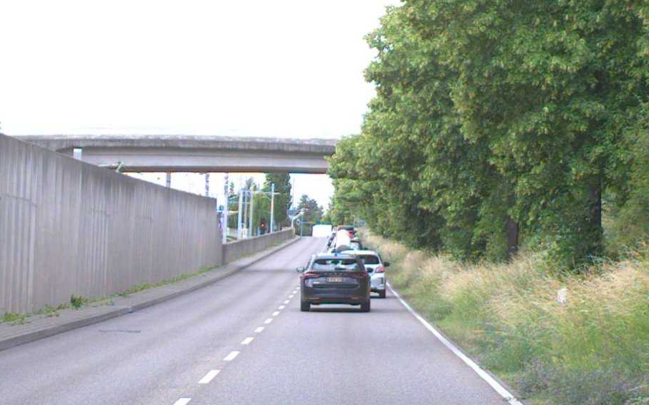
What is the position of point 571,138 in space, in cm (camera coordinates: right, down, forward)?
(397, -103, 3933)

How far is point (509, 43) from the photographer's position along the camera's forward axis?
39.9m

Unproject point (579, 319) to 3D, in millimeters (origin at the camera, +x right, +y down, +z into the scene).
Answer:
(3142, 1428, 30096)

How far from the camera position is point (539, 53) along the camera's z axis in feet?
129

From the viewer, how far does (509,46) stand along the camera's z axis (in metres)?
39.9

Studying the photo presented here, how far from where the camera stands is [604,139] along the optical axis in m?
40.3

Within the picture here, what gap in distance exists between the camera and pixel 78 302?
52.5 metres

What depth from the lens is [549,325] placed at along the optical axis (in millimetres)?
32099

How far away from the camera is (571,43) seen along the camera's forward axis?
39058 mm

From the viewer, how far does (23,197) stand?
43.6 metres

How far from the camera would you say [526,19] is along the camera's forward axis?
39.9m

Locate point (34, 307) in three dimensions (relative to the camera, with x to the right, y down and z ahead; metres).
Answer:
(-5.34, 1.92, 45.33)
